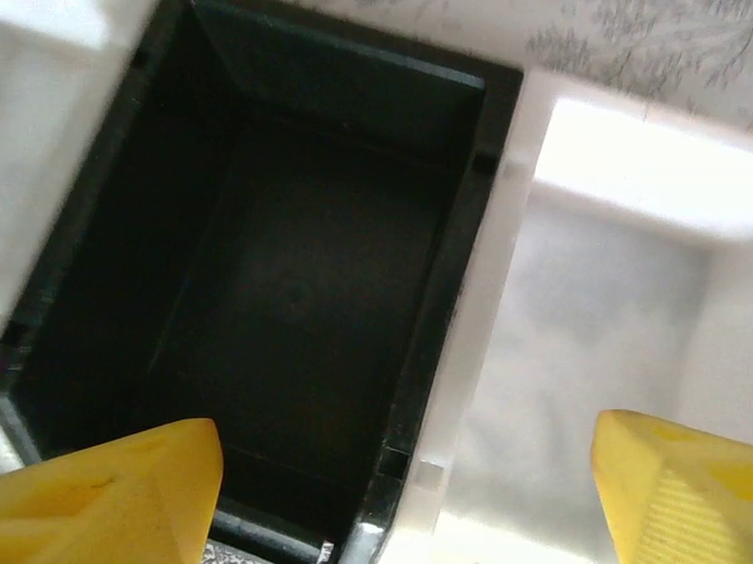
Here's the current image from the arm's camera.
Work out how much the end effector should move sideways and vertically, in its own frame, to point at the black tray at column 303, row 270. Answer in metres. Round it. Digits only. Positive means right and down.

[-0.04, +0.03]

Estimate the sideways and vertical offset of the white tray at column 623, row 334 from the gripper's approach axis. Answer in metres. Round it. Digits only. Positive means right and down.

[+0.10, +0.05]

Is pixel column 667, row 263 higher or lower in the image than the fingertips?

higher

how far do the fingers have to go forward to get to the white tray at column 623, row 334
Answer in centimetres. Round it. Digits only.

11

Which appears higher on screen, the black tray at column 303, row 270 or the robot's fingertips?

the black tray at column 303, row 270

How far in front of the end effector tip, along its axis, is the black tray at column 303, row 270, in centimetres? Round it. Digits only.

13

